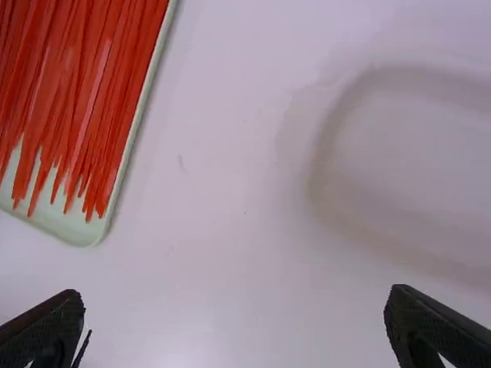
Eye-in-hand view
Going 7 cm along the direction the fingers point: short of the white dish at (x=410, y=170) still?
Yes
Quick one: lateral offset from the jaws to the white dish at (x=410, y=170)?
Right 13.8 cm
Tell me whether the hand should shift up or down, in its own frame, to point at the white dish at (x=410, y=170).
Down
